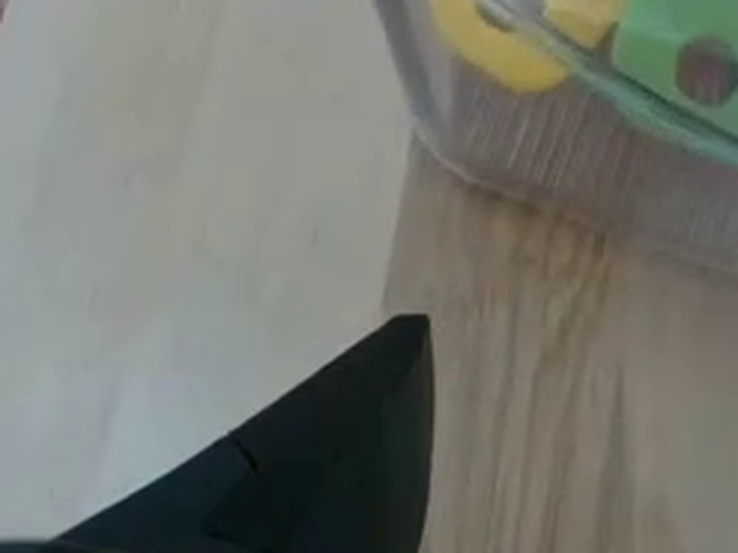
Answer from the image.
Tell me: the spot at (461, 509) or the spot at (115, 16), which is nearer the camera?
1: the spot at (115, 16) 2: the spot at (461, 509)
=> 2
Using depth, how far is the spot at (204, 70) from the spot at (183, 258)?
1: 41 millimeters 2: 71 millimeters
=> 1
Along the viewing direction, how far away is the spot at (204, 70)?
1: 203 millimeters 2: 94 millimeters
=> 1
